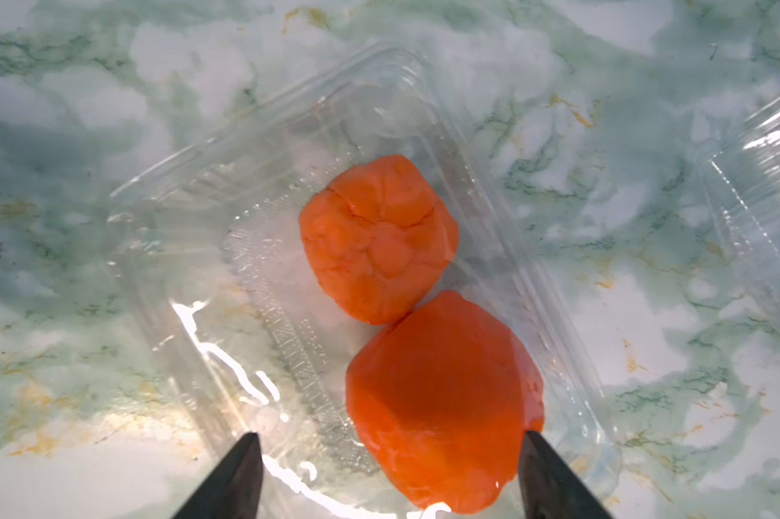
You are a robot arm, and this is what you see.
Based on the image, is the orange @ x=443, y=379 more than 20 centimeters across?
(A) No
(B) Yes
(A) No

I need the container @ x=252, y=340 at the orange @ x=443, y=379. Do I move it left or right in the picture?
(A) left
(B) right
(B) right

